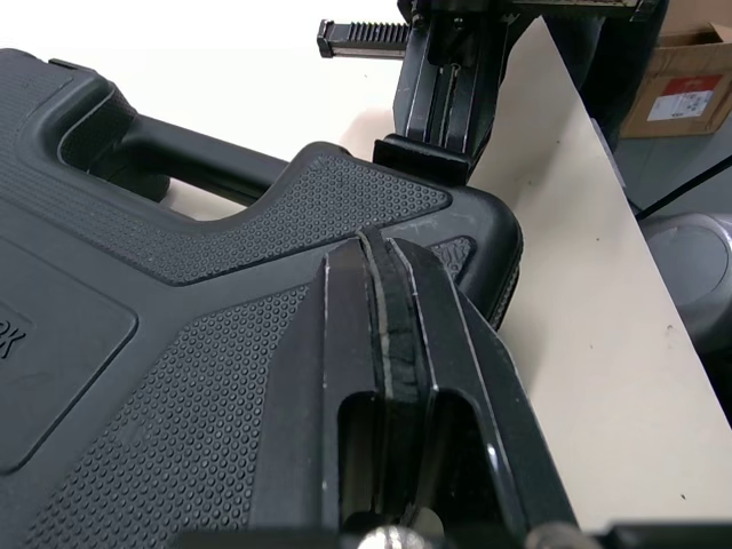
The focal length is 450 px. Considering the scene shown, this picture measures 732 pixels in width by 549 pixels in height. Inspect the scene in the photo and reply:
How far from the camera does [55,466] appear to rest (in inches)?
3.52

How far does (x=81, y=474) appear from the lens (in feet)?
0.287

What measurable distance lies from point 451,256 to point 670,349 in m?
0.091

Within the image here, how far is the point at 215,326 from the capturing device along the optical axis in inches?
4.06

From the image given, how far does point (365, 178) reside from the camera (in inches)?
5.00

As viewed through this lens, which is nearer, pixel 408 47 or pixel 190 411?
pixel 190 411

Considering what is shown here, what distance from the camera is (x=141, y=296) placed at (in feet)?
0.370

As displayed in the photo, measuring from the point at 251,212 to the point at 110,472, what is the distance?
7.0 cm

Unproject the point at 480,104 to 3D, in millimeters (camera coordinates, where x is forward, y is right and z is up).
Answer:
(151, 39, 57)

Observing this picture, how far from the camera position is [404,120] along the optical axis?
5.87 inches

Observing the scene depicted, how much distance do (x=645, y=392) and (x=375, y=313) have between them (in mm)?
115

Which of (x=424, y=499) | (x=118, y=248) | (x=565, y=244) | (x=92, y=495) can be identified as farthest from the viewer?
(x=565, y=244)

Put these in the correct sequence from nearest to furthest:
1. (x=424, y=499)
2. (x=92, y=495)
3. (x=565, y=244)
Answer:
(x=424, y=499), (x=92, y=495), (x=565, y=244)

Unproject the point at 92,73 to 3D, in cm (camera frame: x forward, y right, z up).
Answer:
(17.6, -10.7, 7.8)

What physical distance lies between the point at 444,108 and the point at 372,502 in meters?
0.126

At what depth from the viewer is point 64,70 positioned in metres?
0.176

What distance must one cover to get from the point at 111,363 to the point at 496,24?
154 millimetres

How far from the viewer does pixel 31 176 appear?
0.148 metres

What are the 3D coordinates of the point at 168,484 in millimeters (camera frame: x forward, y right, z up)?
(83, -37, -39)

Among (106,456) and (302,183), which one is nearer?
(106,456)

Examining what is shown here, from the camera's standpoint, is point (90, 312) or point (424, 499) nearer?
point (424, 499)

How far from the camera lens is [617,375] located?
14.2cm
